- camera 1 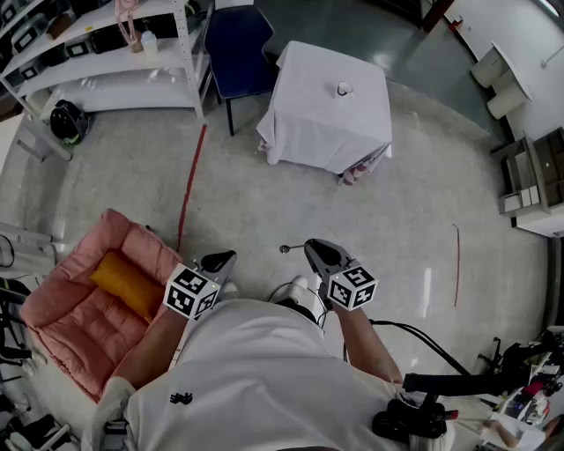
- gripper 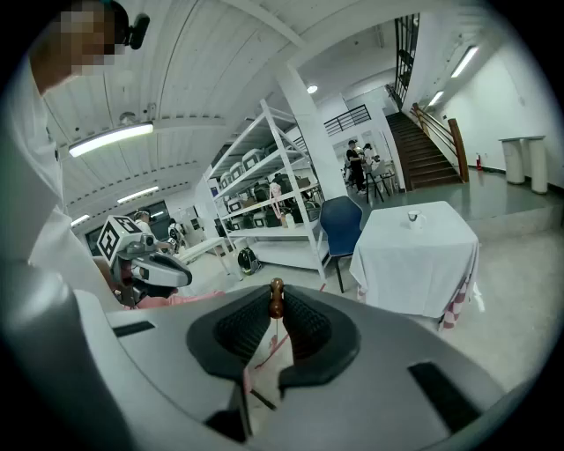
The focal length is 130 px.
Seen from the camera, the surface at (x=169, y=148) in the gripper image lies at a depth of 2.22 m.
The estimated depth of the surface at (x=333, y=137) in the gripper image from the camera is 5.71 m.
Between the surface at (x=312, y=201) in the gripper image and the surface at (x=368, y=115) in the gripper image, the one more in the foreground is the surface at (x=312, y=201) in the gripper image.
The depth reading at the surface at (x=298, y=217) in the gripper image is 1.72 m.
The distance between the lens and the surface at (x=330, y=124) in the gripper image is 5.56 m.
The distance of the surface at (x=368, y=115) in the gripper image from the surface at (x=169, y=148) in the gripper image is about 7.29 m.
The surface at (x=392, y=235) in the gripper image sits 0.64 m from the camera.
